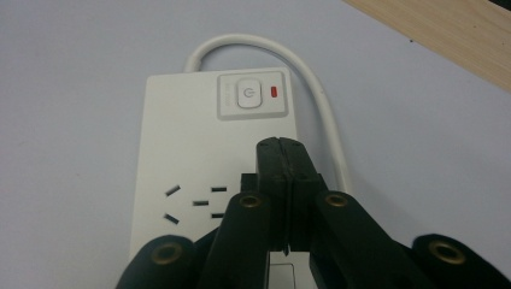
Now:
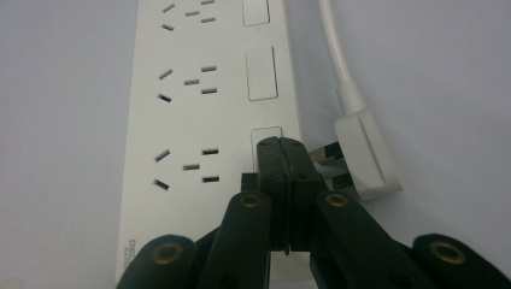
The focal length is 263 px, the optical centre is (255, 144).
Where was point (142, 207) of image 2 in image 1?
out of view
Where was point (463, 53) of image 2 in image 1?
hidden
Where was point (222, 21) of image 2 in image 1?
hidden
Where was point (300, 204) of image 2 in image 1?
on the gripper
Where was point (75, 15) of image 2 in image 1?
[55, 147]
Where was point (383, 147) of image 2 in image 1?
out of view
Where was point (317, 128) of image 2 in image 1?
out of view
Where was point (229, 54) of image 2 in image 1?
hidden
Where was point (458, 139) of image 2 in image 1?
out of view
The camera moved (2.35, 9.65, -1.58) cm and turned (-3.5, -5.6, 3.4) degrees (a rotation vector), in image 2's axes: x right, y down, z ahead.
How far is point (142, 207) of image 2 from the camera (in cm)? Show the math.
Same point in image 1: out of view, so can't triangulate
Depth by eye ≈ 11.9 cm
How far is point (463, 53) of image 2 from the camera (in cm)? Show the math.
Same point in image 1: hidden, so can't triangulate
Depth by eye ≈ 13.9 cm
